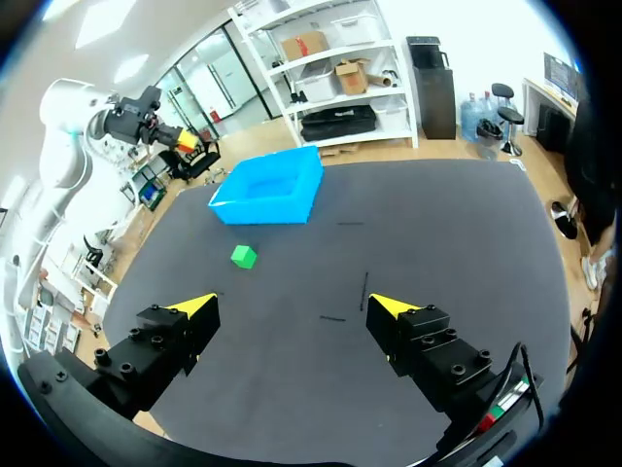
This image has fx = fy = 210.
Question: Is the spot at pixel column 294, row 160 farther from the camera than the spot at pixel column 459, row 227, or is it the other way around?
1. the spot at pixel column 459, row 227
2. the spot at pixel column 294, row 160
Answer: 2.

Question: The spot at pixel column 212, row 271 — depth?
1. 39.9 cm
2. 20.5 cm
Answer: 1.

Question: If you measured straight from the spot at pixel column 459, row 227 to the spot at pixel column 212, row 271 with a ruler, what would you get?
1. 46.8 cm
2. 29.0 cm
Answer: 1.

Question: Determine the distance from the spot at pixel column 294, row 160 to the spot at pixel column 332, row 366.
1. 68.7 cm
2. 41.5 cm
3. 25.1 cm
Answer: 2.

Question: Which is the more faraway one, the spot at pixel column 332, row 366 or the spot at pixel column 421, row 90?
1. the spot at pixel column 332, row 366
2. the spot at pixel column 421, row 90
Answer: 2.

